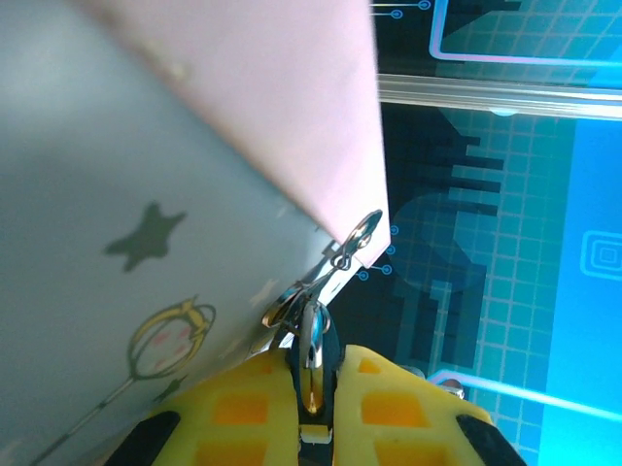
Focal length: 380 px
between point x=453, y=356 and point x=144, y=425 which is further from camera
point x=453, y=356
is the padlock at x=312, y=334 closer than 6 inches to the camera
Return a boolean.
true
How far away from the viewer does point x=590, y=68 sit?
23.4 inches
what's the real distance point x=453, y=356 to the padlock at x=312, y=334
25.2 inches
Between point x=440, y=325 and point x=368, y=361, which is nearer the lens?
point x=368, y=361
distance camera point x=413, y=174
28.0 inches
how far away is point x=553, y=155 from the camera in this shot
26.0 inches
